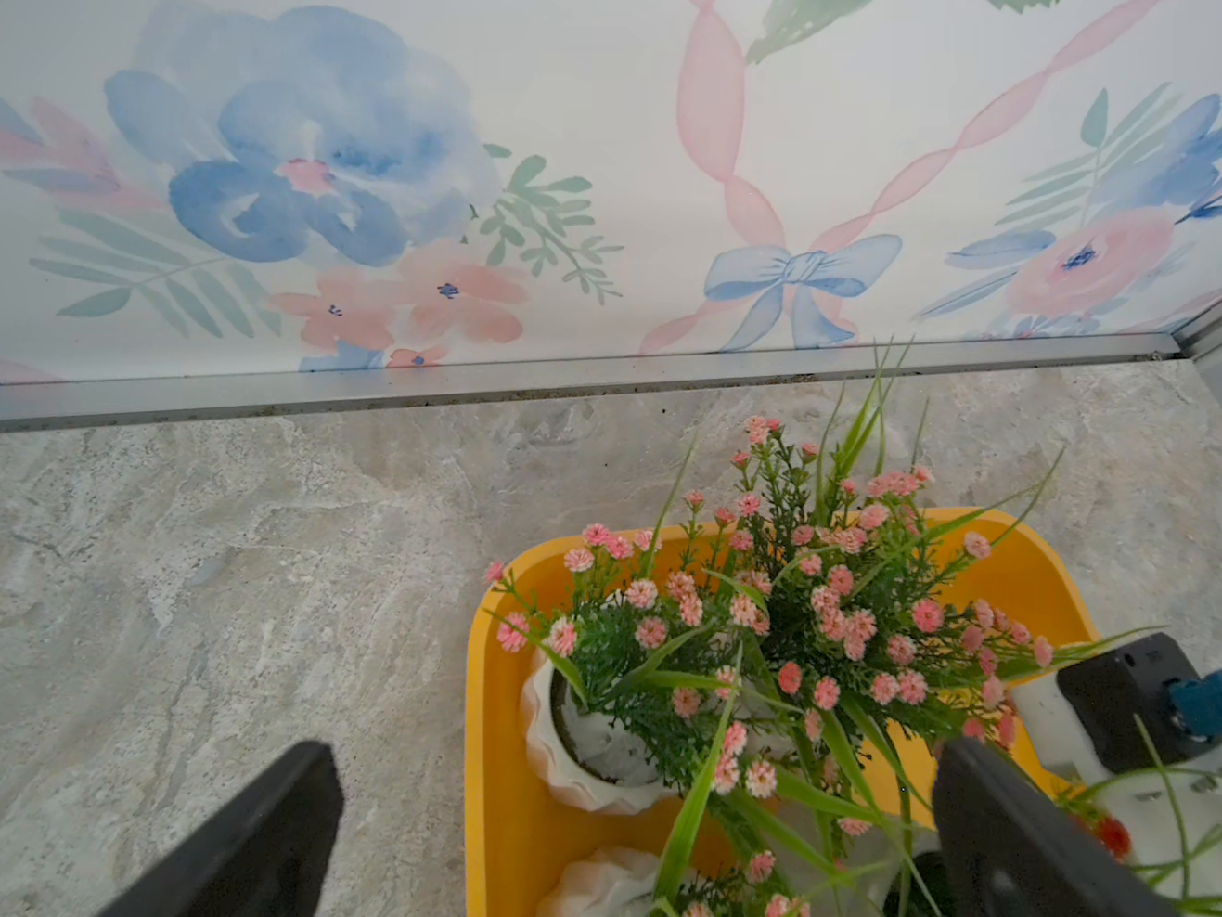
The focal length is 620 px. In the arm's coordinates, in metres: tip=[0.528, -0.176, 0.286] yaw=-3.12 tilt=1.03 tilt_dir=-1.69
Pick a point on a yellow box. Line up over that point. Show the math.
Yellow box: pixel (532, 834)
Going straight down, the gripper lands at: (522, 798)
Gap right in the image ≈ 0.007 m
Gap up in the image ≈ -0.014 m
Image right, in the arm's axes = (cos(yaw), sin(yaw)) = (cos(-3.12), sin(-3.12)) = (-1.000, -0.022)
Image up, in the arm's axes = (-sin(yaw), cos(yaw)) = (0.022, -1.000)
Move = gap right × image right + gap up × image up = 0.007 × (-1.000, -0.022) + (-0.014) × (0.022, -1.000) = (-0.007, 0.014) m
New position = tip + move = (0.528, -0.176) + (-0.007, 0.014) = (0.521, -0.162) m
Length of the move = √((-0.007)² + 0.014²) = 0.016 m
Lined up before the move (within 0.02 m)? 0.016 < 0.02, so yes
